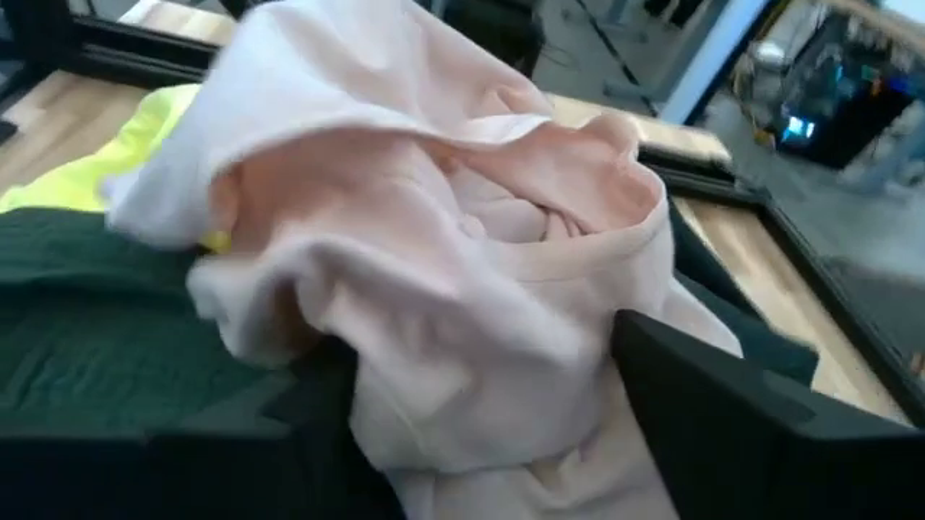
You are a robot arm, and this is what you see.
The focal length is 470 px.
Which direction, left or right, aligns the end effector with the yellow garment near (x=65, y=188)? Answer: To bring the tool in line with the yellow garment near (x=65, y=188), nudge it left.
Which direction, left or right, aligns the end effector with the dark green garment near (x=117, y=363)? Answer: To bring the tool in line with the dark green garment near (x=117, y=363), nudge it left.
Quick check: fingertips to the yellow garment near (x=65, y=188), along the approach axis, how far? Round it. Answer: The remaining forward travel before the fingers are even with the yellow garment near (x=65, y=188) is 6 inches.
